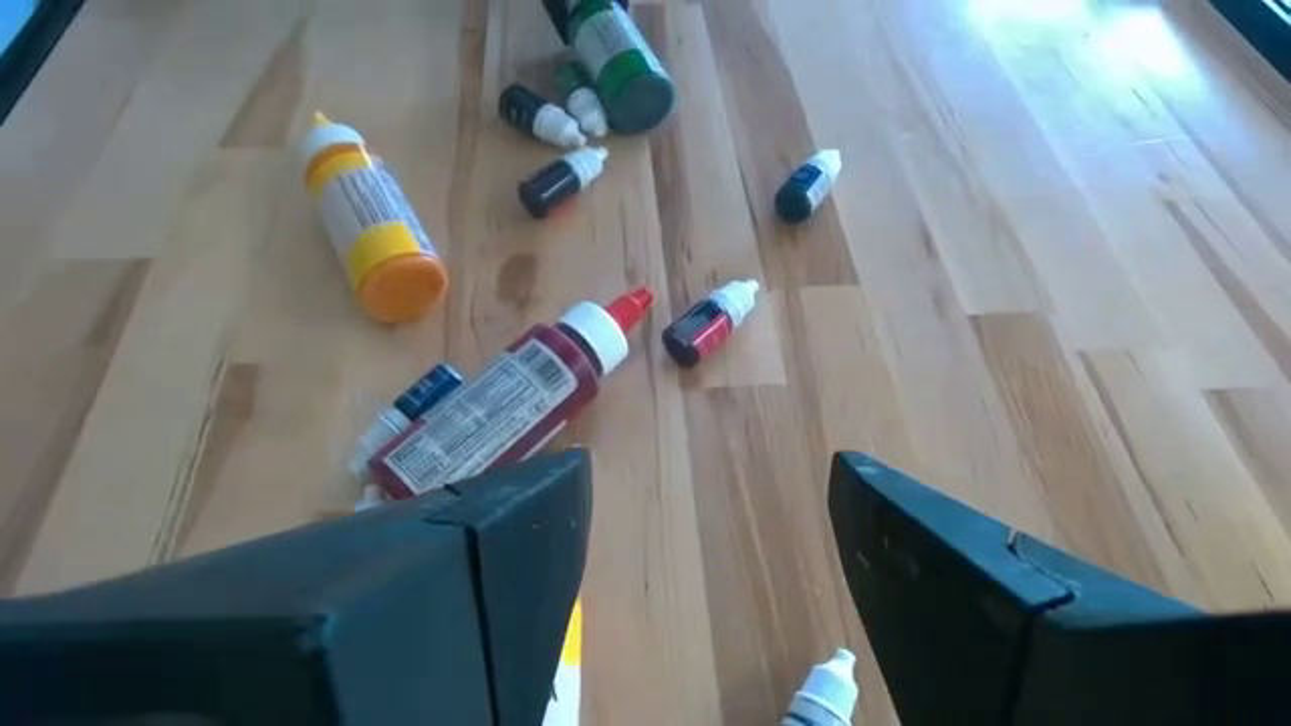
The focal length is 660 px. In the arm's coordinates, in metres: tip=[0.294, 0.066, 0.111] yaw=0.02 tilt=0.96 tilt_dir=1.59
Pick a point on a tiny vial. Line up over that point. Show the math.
Tiny vial: pixel (696, 333)
Where the gripper would land: (687, 637)
Gap right in the picture ≈ 0.005 m
Gap up in the picture ≈ 0.109 m
Picture right, in the arm's axes = (cos(yaw), sin(yaw)) = (cos(0.02), sin(0.02)) = (1.000, 0.020)
Picture up, in the arm's axes = (-sin(yaw), cos(yaw)) = (-0.020, 1.000)
Move = gap right · picture right + gap up · picture up = 0.005 · (1.000, 0.020) + 0.109 · (-0.020, 1.000) = (0.003, 0.109) m
Goal = tip + move = (0.294, 0.066) + (0.003, 0.109) = (0.297, 0.175) m
Length of the move = √(0.003² + 0.109²) = 0.109 m
Lined up already (within 0.02 m)? 0.109 ≥ 0.02, so no
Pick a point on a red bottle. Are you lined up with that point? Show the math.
Red bottle: pixel (509, 412)
Where the gripper would land: (687, 637)
Gap right in the picture ≈ -0.060 m
Gap up in the picture ≈ 0.062 m
Picture right, in the arm's axes = (cos(yaw), sin(yaw)) = (cos(0.02), sin(0.02)) = (1.000, 0.020)
Picture up, in the arm's axes = (-sin(yaw), cos(yaw)) = (-0.020, 1.000)
Move = gap right · picture right + gap up · picture up = -0.060 · (1.000, 0.020) + 0.062 · (-0.020, 1.000) = (-0.061, 0.061) m
Goal = tip + move = (0.294, 0.066) + (-0.061, 0.061) = (0.233, 0.127) m
Length of the move = √((-0.061)² + 0.061²) = 0.086 m
Lined up (within 0.02 m)? 0.086 ≥ 0.02, so no
